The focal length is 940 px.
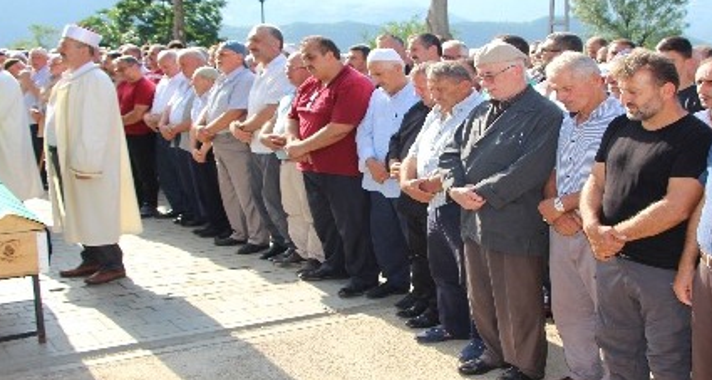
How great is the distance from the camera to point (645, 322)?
166 inches

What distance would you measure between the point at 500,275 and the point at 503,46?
4.01 ft

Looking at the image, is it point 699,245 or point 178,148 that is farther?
point 178,148

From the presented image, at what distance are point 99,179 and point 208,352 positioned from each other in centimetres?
207

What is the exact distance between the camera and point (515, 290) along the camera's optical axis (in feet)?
16.3

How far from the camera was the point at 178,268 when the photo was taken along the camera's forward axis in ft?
26.6

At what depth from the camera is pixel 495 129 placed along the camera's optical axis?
16.2 feet

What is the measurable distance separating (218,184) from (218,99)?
1.04m

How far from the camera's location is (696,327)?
3895mm

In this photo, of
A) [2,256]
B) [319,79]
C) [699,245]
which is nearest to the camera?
[699,245]

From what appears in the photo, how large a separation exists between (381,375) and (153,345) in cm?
160

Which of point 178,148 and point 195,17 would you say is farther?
point 195,17

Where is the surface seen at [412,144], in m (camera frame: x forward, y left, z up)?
(6.06, -0.37, 0.29)

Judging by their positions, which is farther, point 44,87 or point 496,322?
point 44,87

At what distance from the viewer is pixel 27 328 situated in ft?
21.4

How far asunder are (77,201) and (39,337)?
152 cm

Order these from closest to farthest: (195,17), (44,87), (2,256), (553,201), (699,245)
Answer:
(699,245), (553,201), (2,256), (44,87), (195,17)

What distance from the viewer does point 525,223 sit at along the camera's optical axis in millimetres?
4893

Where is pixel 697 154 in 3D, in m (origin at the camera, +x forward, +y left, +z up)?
(3.94, -1.46, 0.15)

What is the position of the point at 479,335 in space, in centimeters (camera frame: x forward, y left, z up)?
(547, -72, -85)

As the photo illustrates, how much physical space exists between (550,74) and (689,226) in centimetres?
105

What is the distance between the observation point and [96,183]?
7.37 m

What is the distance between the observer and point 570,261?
4.86 meters
